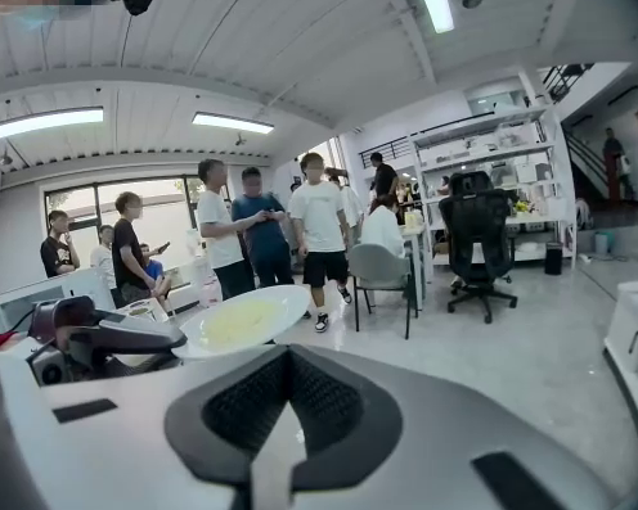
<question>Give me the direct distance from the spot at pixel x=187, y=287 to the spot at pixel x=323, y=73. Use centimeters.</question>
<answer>Roughly 363.5 cm</answer>
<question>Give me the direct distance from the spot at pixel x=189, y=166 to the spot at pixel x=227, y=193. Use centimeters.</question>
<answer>Roughly 94.0 cm</answer>
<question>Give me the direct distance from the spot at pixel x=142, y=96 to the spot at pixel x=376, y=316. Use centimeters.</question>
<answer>Roughly 326.9 cm</answer>
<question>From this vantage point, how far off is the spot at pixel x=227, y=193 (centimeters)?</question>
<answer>Roughly 364.7 cm</answer>
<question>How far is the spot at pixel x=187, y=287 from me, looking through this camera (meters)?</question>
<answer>Roughly 2.678 m</answer>
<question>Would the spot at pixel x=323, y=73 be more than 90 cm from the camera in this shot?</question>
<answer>Yes</answer>
